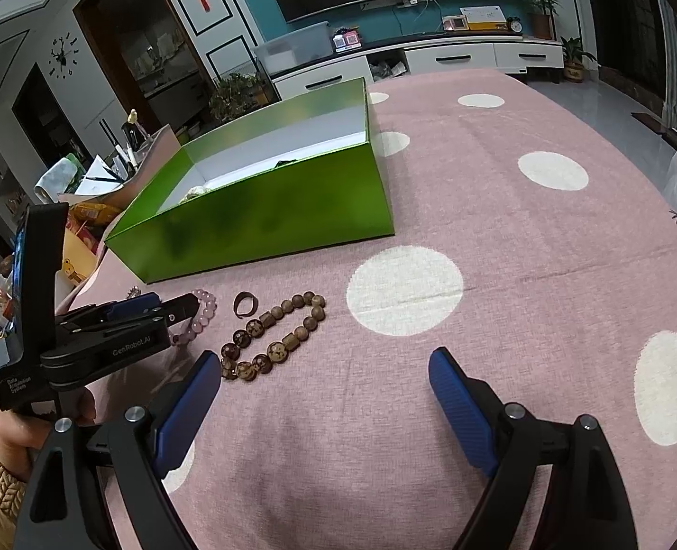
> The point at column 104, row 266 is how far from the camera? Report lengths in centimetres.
I'd estimate 37 centimetres.
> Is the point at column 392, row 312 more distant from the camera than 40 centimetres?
no
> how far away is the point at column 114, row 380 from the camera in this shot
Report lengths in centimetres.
Approximately 20 centimetres.
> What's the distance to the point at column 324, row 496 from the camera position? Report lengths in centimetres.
The camera is 11 centimetres from the point at column 324, row 496.
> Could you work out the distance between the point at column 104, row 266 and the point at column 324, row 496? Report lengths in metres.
Just about 0.48 metres.
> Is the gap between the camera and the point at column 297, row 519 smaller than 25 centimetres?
yes
